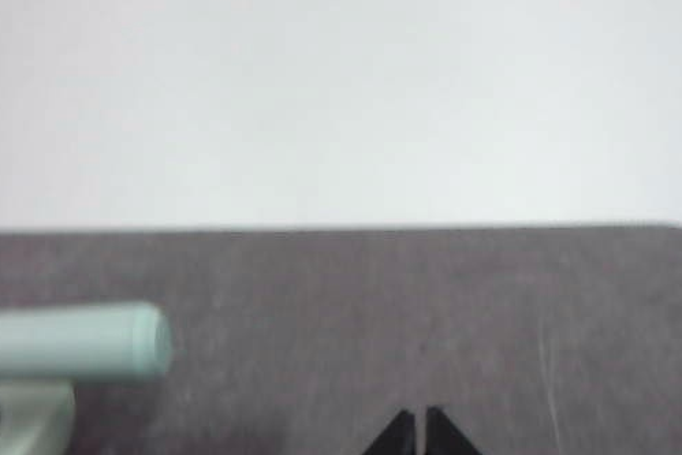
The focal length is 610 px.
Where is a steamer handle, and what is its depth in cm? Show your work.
Position in the image: (73, 340)
Edges: (70, 306), (70, 379)
Size in pixels = 379 - 306 = 73 px
Actual size: about 3.2 cm
Distance = focal length * actual size / size in pixels = 610 * 3.2 / 73 = 26.7 cm
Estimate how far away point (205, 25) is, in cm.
64.1
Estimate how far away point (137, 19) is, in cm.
63.2
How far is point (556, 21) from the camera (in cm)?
67.5
